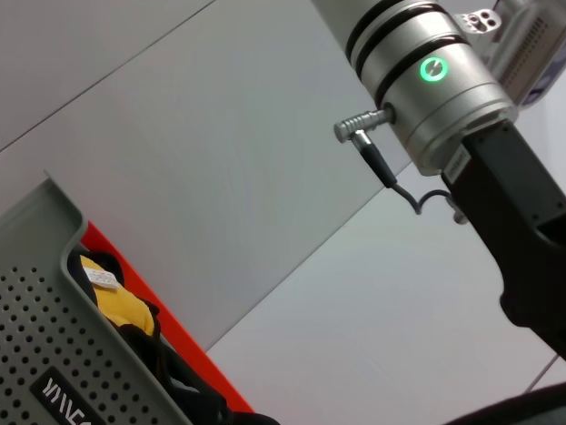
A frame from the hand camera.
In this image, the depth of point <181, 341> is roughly 25.3in.
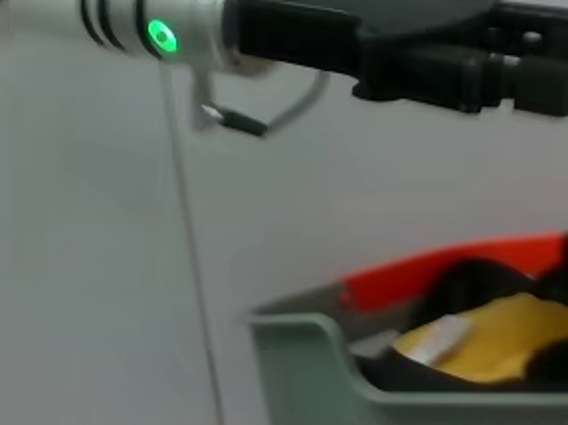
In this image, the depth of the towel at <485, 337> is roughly 21.9in.
